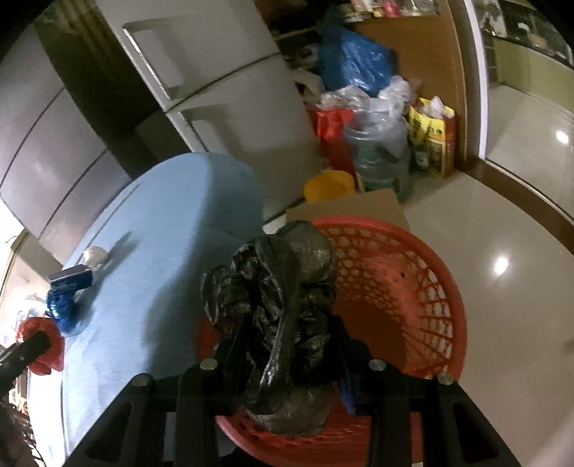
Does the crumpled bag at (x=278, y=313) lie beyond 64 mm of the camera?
yes

